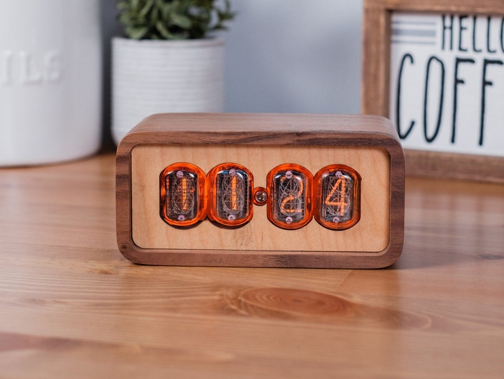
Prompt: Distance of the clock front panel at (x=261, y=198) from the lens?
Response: Maybe 64.4 cm.

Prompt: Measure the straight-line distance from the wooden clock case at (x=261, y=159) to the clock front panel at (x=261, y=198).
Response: Looks like 2.3 cm.

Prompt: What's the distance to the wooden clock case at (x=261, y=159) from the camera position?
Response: Approximately 64.0 cm.

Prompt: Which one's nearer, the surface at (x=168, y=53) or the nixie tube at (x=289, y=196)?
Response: I'd say the nixie tube at (x=289, y=196).

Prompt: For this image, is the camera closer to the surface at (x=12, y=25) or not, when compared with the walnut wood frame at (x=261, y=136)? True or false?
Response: False.

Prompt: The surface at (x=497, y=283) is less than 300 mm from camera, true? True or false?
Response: False.

